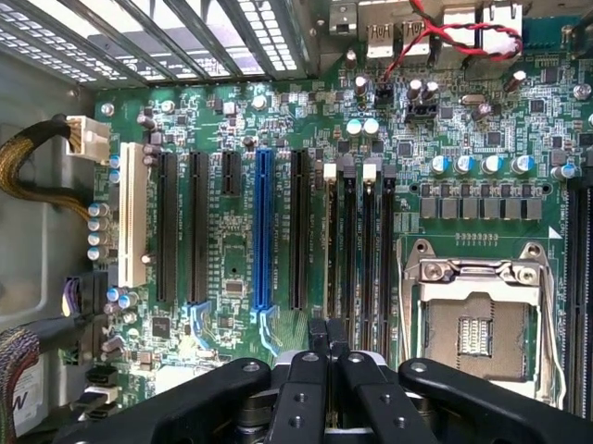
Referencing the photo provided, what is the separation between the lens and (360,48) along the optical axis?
0.658 feet

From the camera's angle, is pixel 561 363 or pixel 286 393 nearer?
pixel 286 393

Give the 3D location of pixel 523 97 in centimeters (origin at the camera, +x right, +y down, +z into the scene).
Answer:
(11.9, -6.8, 18.9)

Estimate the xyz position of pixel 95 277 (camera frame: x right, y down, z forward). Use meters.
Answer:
(-0.121, 0.032, 0.220)

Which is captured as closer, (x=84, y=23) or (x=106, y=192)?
(x=84, y=23)

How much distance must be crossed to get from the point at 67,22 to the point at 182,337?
0.567 feet

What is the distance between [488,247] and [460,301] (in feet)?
0.105

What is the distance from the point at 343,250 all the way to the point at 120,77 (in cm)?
16.4

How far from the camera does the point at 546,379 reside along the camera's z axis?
0.185m

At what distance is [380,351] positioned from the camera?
0.656 feet

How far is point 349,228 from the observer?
20.2 centimetres

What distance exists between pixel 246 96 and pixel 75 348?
175mm

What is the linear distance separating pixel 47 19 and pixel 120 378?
7.91 inches

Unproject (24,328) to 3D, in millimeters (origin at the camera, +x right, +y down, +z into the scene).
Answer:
(-122, 46, 162)

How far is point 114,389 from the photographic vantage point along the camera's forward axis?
22.8cm

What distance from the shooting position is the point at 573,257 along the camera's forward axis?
18.1 cm

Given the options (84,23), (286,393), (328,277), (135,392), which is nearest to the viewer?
(286,393)

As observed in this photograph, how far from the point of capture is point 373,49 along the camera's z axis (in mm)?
187

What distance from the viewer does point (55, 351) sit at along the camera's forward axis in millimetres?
219

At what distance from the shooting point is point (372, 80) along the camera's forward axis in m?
0.202

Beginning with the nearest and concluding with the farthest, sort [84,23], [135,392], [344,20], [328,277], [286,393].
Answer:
[286,393], [84,23], [344,20], [328,277], [135,392]

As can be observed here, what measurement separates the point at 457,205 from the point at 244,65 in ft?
0.449

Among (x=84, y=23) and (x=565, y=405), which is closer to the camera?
(x=84, y=23)
